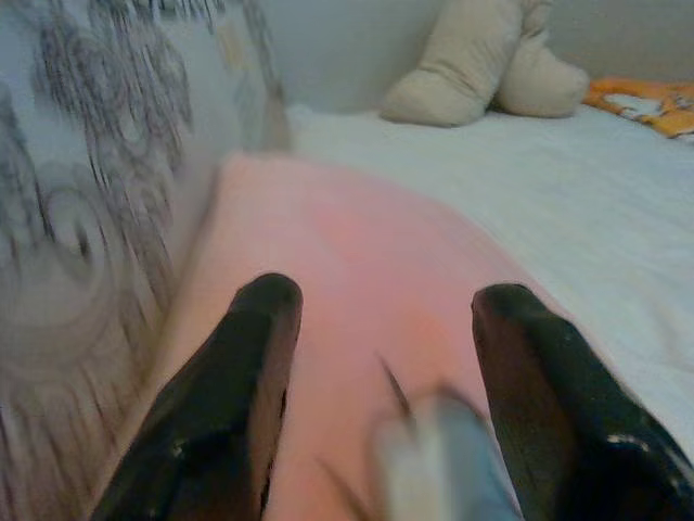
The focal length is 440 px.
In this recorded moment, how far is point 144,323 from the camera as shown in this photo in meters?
0.16

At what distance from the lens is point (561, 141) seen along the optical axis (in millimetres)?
856

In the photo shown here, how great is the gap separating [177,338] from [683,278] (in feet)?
1.72

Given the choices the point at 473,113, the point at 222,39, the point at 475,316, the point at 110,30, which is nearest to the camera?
the point at 475,316

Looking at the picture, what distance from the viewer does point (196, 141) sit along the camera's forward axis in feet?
0.86

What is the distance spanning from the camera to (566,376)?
6.5 cm

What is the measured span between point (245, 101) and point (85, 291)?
39.0cm

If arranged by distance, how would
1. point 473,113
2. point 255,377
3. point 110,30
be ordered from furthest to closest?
point 473,113
point 110,30
point 255,377

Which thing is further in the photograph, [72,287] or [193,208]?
[193,208]

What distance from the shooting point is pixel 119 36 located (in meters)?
0.19

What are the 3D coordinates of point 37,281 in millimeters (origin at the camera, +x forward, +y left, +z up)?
(111, 79, -5)

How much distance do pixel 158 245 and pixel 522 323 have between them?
15.4cm

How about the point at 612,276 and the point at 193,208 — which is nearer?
the point at 193,208

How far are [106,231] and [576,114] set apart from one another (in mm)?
1128

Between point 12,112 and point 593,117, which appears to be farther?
point 593,117

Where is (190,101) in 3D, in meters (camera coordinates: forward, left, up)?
(0.267, 0.097, 0.099)

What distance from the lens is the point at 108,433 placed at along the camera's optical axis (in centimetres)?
12.6

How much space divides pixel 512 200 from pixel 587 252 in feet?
0.48

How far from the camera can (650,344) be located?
38.0cm

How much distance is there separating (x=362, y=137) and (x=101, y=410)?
0.80m

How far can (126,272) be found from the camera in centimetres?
15.3

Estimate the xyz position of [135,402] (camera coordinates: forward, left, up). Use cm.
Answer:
(14.2, 6.9, -4.5)

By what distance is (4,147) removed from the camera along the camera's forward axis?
111mm
